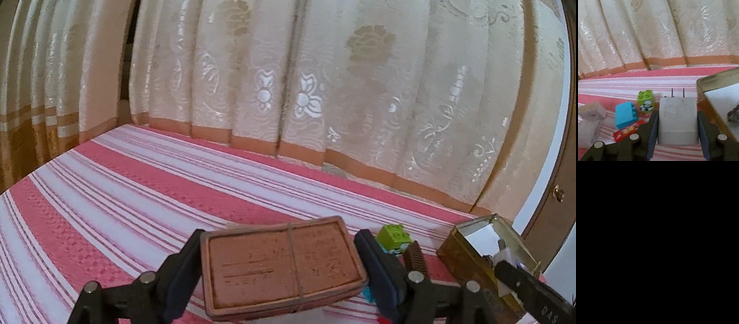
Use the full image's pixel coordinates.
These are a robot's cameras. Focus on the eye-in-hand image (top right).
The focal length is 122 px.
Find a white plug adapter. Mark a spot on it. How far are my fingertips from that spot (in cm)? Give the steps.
Where the fingertips would meet: at (677, 115), depth ≈ 12.9 cm
White plug adapter: at (677, 118), depth ≈ 10.4 cm
Ahead = object depth - fingertip depth = 10.4 - 12.9 = -2.5 cm
Right of the fingertips ≈ 0.0 cm
Down from the fingertips ≈ -0.5 cm
Total distance = √(ahead² + right² + down²) = √((-2.5)² + 0.0² + (-0.5)²) = 2.5 cm
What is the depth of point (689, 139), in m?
0.096
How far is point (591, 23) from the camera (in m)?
0.351
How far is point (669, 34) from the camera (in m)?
0.356
